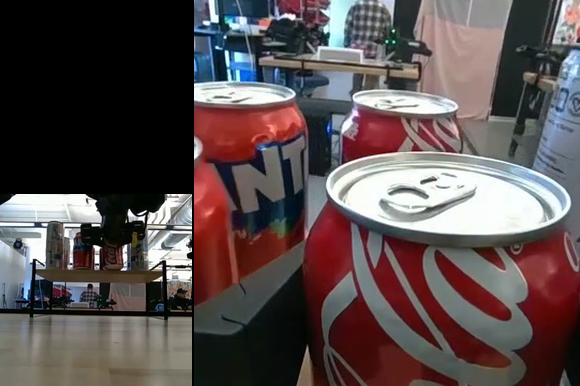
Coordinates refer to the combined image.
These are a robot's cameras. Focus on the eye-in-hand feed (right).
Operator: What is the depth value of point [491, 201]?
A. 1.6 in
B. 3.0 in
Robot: B
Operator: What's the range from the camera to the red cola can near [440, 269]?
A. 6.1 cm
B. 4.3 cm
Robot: A
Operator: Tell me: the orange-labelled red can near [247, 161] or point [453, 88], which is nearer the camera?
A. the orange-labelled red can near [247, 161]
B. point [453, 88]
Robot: A
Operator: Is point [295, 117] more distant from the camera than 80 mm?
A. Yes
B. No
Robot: A
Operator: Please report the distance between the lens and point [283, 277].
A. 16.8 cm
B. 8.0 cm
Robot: B
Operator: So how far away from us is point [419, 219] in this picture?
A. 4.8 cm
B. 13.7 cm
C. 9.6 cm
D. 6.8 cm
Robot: D
